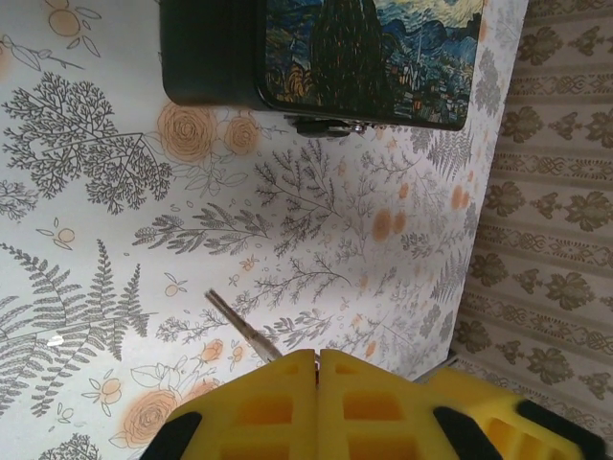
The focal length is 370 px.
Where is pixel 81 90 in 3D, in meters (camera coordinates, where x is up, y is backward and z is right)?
(0.070, -0.184, -0.114)

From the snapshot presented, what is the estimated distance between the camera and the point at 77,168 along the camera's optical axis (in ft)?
0.623

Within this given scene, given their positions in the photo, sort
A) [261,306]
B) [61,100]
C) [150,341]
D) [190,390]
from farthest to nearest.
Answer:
[261,306] > [190,390] > [150,341] > [61,100]

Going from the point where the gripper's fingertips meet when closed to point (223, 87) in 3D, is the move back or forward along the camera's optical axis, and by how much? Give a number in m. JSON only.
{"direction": "forward", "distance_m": 0.079}

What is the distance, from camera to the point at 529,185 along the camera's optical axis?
688 millimetres

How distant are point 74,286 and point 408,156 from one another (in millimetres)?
364

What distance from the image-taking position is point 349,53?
0.645 ft

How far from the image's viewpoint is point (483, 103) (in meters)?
0.586

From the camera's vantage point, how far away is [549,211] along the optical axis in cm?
66.6

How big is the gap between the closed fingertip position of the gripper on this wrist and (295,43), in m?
0.141

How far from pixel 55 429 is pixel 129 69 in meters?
0.205

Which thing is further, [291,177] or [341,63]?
[291,177]

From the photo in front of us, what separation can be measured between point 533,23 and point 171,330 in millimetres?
808

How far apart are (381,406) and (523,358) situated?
75.6 cm

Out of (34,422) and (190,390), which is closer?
(34,422)

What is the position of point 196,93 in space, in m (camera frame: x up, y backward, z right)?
(0.072, -0.194, -0.059)

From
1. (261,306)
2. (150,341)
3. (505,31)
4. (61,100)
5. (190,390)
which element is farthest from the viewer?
(505,31)

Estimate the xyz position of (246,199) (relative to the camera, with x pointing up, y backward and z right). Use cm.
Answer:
(2.3, -27.6, -4.7)

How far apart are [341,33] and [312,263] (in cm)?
20.8

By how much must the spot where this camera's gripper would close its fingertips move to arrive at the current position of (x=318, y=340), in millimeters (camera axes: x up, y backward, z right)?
(-79, -291, 7)

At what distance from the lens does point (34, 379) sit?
0.196 meters

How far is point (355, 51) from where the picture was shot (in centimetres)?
20.0

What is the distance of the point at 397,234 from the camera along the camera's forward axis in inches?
18.26

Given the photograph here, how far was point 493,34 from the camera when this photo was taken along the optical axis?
1.837 ft

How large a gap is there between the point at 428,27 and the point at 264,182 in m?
0.157

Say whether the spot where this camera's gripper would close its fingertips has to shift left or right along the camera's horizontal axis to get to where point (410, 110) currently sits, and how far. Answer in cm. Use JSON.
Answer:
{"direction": "right", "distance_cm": 6.8}

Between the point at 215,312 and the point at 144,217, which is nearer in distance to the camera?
the point at 144,217
